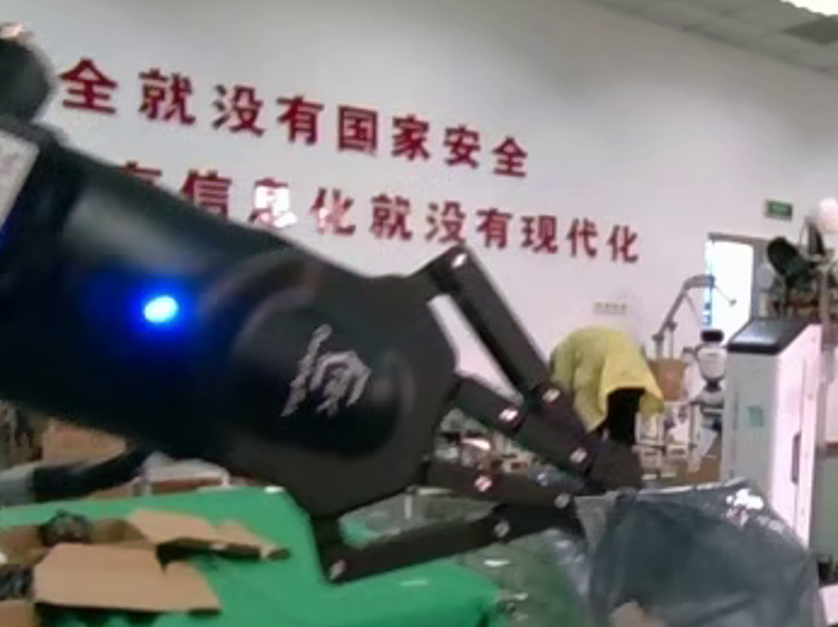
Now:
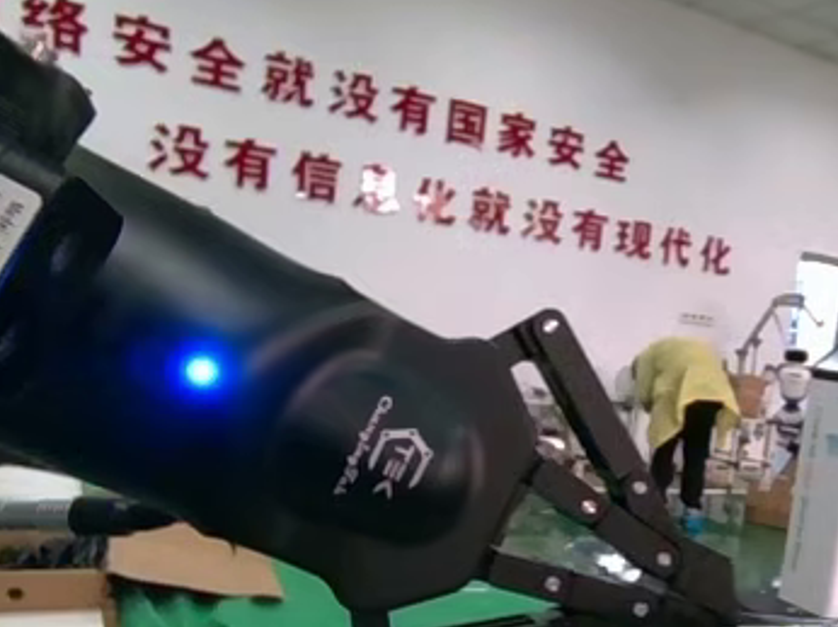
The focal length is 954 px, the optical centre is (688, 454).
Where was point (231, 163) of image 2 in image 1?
hidden
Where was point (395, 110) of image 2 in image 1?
[283, 121]
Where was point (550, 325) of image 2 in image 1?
[459, 259]
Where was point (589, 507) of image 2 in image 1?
[508, 415]
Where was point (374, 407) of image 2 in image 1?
[312, 336]
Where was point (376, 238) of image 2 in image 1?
hidden
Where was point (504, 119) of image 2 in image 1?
[396, 123]
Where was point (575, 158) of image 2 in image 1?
[472, 157]
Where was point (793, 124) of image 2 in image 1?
[687, 107]
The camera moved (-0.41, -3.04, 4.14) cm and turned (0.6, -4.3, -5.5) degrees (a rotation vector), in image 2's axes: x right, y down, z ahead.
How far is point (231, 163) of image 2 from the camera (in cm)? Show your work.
Same point in image 1: hidden, so can't triangulate
Depth: about 573.7 cm
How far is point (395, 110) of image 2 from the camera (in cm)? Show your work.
Same point in image 1: (283, 121)
Lens distortion: small
Without the rotation = (283, 121) rotated by (-0.6, 4.3, 5.5) degrees = (398, 108)
Parallax in x = 398 - 395 = 3 px, too small to triangulate
Depth: about 609.2 cm
